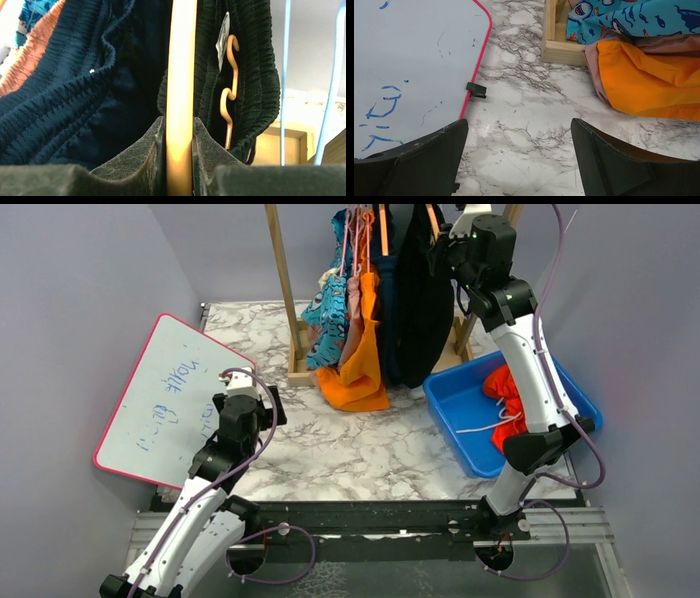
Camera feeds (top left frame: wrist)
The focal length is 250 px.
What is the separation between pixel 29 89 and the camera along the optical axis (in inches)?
7.36

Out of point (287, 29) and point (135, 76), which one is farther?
point (287, 29)

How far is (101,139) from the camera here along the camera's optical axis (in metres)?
0.21

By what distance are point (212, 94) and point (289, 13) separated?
295 millimetres

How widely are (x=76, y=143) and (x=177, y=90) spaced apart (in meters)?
0.12

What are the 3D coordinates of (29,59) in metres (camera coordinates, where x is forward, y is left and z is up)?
(0.231, 0.128, 0.035)

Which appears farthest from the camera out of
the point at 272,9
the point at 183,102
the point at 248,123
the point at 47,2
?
the point at 272,9

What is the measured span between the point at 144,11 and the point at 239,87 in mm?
114

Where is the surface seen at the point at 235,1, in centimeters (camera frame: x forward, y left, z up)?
(19.1, -4.9, 7.5)

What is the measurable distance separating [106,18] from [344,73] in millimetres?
497

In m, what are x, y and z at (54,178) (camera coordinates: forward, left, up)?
(0.035, 0.016, -0.011)

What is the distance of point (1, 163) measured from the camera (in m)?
0.15

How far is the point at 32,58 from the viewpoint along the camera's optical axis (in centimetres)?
23.1

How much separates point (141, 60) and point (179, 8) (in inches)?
4.87

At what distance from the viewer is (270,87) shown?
0.591 feet

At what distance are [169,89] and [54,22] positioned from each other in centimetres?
17.6

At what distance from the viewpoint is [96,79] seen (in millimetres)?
193

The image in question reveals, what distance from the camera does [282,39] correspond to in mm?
462

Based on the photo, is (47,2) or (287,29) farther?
(287,29)

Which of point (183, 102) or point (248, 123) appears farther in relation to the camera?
point (248, 123)

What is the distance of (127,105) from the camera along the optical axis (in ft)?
0.78

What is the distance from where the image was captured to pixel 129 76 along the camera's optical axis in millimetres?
233

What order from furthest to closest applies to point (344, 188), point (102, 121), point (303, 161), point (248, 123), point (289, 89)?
point (289, 89)
point (303, 161)
point (102, 121)
point (248, 123)
point (344, 188)
